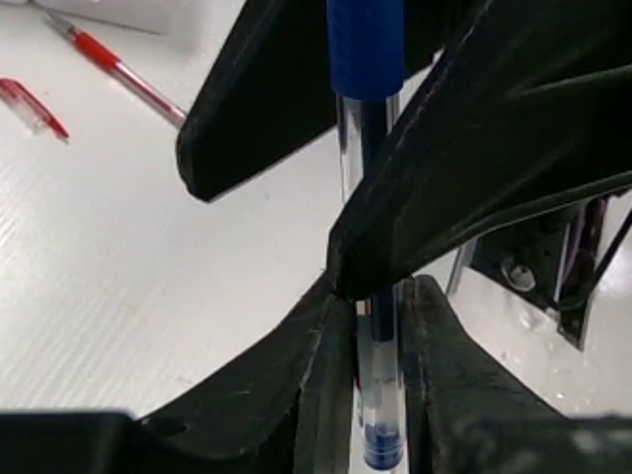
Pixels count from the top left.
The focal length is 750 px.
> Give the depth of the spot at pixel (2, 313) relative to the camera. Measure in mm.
Close to 396 millimeters.
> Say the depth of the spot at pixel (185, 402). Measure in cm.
About 8.8 centimeters from the camera.
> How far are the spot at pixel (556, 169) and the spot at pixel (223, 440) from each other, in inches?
approx 3.1 inches
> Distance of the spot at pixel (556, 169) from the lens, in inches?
The spot at pixel (556, 169) sits about 4.9 inches away.
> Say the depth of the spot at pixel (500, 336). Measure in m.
I'd say 0.520 meters.
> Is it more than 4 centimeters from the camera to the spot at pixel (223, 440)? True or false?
true
